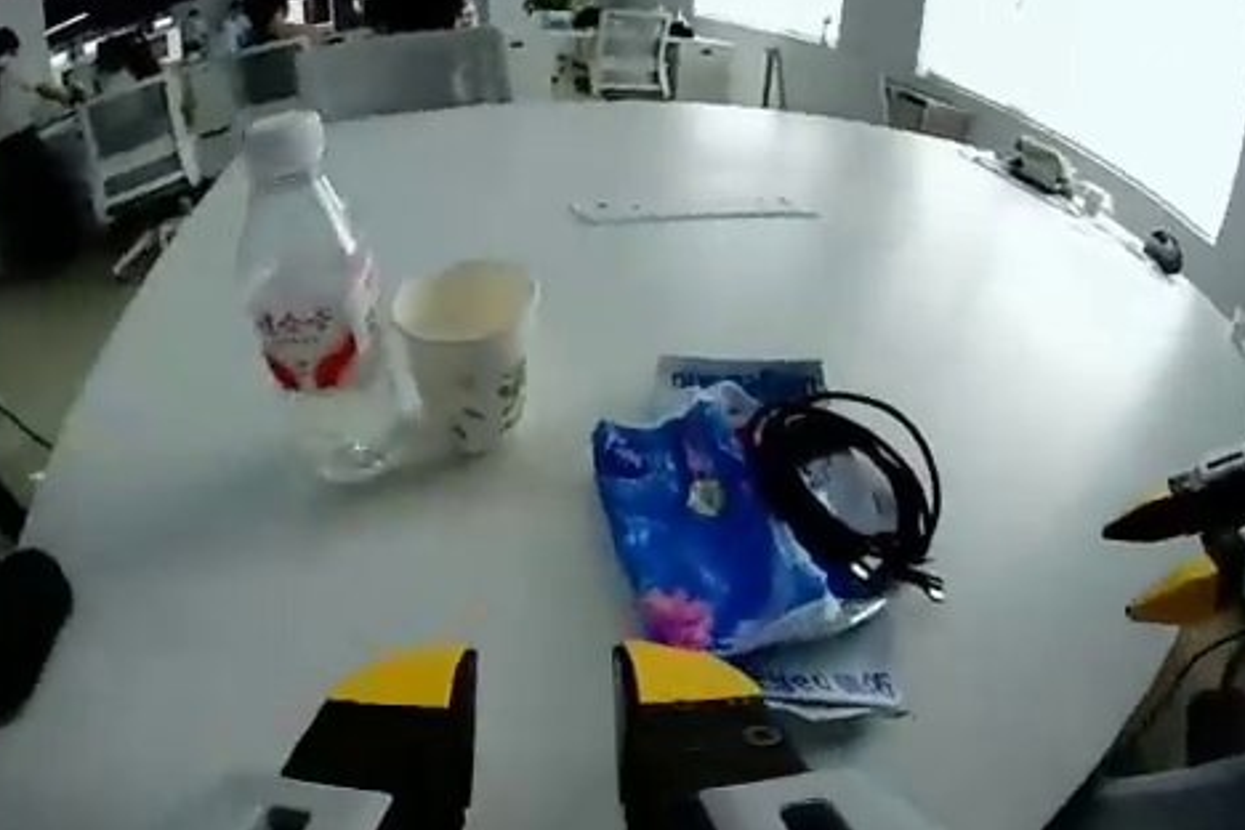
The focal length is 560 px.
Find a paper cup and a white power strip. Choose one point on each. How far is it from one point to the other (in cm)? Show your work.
Paper cup: pixel (464, 352), depth ≈ 23.3 cm
White power strip: pixel (692, 206), depth ≈ 55.2 cm
Gap across the image ≈ 26.4 cm
Depth gap = 55.2 − 23.3 = 31.9 cm
Total distance = √(gap across the image² + depth gap²) = √(26.4² + 31.9²) = 41.4 cm
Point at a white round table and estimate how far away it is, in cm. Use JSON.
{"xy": [211, 567], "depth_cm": 22.3}
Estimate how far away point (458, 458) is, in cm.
28.3
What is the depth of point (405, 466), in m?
0.278
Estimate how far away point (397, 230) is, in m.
0.498
